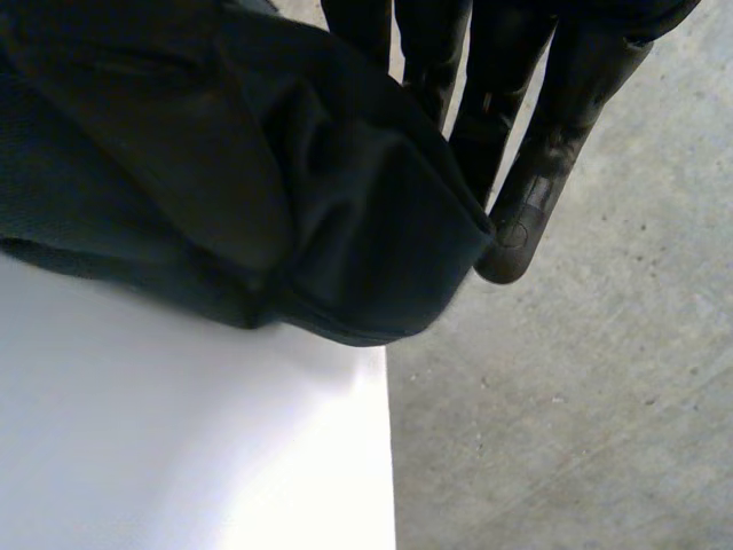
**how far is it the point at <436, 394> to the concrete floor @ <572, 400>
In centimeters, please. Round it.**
19

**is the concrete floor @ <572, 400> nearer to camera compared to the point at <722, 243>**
No

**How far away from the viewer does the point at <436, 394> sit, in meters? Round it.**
0.65

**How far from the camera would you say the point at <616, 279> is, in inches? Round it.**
22

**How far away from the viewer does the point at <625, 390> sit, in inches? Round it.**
25

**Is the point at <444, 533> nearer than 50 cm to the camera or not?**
No

